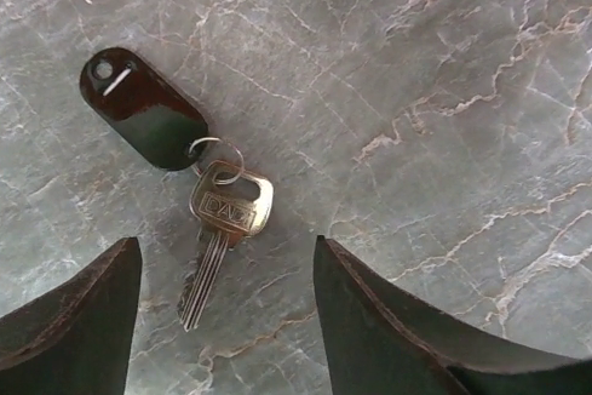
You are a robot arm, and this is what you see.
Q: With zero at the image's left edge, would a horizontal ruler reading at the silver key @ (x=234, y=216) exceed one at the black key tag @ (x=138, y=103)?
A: yes
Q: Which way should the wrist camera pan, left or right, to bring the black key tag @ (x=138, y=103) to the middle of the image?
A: left
